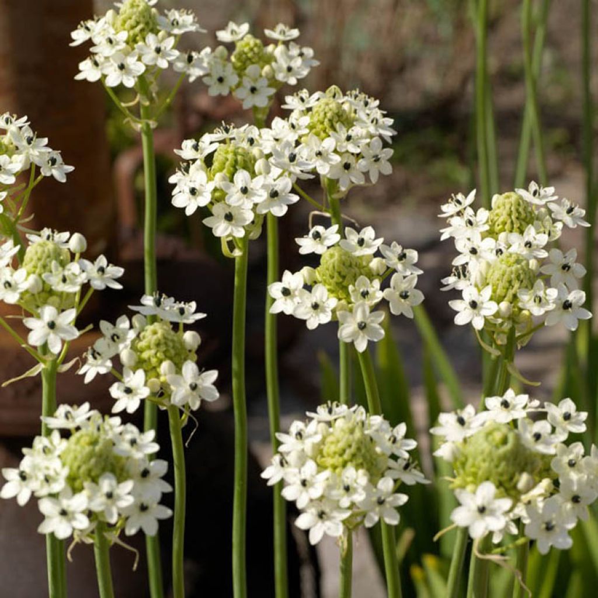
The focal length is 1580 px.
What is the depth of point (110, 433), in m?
0.764
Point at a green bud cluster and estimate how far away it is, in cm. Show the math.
Position in the image: (498, 461)
Edges: (455, 458), (549, 466)
Size in the image = √((549 − 455)² + (466 − 458)²) = 94 px
Actual size ≈ 4.6 cm
Distance = focal length × actual size ÷ size in the image = 1580 × 4.6 ÷ 94 = 77.3 cm
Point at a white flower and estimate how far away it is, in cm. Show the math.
Position in the image: (480, 510)
Edges: (451, 513), (510, 507)
Size in the image = √((510 − 451)² + (513 − 507)²) = 59 px
Actual size ≈ 2.8 cm
Distance = focal length × actual size ÷ size in the image = 1580 × 2.8 ÷ 59 = 75.0 cm
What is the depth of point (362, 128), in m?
0.951
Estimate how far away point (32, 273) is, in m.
0.823
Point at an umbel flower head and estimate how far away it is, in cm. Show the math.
Position in the image: (343, 469)
Edges: (262, 474), (415, 466)
Size in the image = √((415 − 262)² + (474 − 466)²) = 153 px
Actual size ≈ 7.6 cm
Distance = focal length × actual size ÷ size in the image = 1580 × 7.6 ÷ 153 = 78.5 cm
